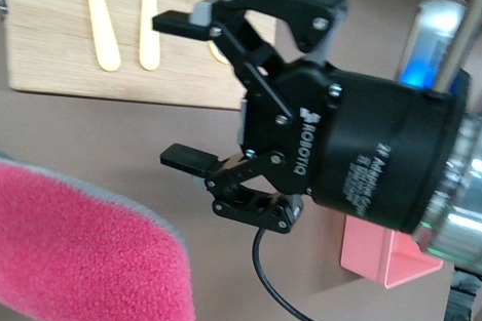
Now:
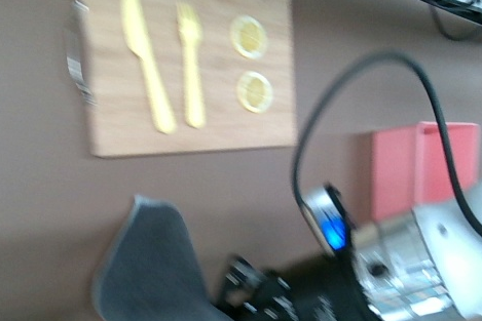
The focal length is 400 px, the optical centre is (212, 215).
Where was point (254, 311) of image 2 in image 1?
moved
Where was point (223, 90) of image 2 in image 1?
hidden
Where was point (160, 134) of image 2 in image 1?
[99, 71]
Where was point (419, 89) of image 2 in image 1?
hidden
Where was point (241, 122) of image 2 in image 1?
[206, 73]
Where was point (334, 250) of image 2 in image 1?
moved
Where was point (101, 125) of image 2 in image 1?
[16, 45]
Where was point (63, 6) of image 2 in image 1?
out of view
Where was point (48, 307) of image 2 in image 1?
out of view
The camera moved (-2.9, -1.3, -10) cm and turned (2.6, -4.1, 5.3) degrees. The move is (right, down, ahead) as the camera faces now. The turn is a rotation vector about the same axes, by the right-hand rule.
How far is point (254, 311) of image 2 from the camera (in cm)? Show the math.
In image 1: it moved, so can't triangulate
Estimated depth ≈ 38.8 cm
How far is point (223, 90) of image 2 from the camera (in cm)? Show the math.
In image 1: hidden, so can't triangulate
Estimated depth ≈ 56.6 cm
